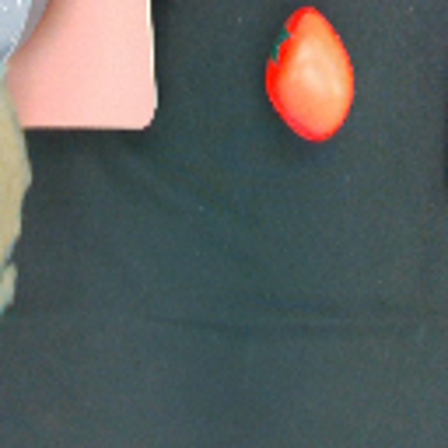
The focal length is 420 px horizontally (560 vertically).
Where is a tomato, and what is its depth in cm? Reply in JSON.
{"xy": [309, 71], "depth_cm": 28.2}
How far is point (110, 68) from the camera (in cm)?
27.0
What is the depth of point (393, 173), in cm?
33.1
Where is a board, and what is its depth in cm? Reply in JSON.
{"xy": [78, 71], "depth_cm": 26.9}
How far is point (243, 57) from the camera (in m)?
0.309
